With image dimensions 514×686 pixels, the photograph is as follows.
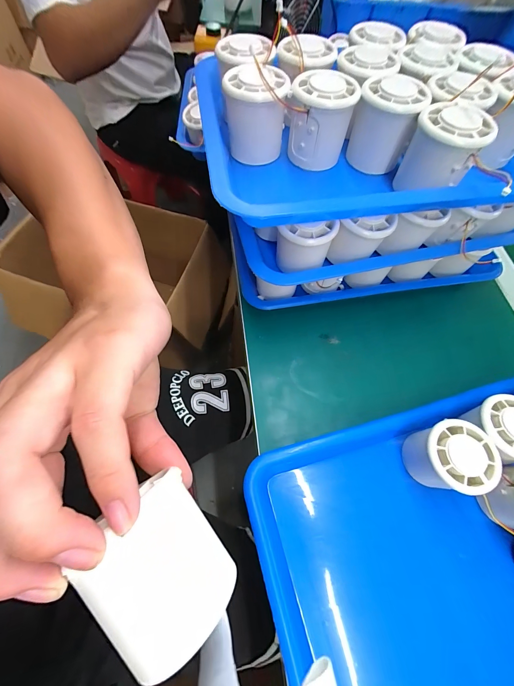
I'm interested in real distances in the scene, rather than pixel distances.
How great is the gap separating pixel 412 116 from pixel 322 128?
0.073 metres

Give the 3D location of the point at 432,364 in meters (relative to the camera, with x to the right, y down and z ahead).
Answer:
(0.221, 0.027, 0.352)

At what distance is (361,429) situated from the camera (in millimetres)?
266

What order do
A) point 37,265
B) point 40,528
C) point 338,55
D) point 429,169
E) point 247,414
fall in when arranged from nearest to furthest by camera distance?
point 40,528 → point 429,169 → point 338,55 → point 247,414 → point 37,265

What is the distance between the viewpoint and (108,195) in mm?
213

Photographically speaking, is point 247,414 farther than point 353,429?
Yes

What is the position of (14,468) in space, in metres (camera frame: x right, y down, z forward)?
(-0.074, 0.038, 0.085)

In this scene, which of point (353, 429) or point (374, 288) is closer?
point (353, 429)

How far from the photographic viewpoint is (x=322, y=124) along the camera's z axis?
23.8cm

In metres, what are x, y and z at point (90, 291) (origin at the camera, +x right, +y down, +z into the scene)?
(-0.100, -0.031, 0.169)

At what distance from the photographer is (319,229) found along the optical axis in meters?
0.253

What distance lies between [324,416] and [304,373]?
0.052 m

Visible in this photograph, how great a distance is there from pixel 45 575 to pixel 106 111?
3.316 feet

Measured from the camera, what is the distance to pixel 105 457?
0.327 feet

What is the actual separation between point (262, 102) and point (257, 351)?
22.8cm

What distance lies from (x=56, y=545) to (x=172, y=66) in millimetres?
1114

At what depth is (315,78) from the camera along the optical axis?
243 millimetres

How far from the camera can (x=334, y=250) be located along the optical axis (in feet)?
0.951

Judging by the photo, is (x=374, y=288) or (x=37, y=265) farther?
(x=37, y=265)

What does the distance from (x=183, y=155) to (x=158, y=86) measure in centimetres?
19.6

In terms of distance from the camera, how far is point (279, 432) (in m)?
0.290

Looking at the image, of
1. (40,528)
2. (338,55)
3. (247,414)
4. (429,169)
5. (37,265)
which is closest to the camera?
(40,528)

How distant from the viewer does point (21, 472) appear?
0.281 feet
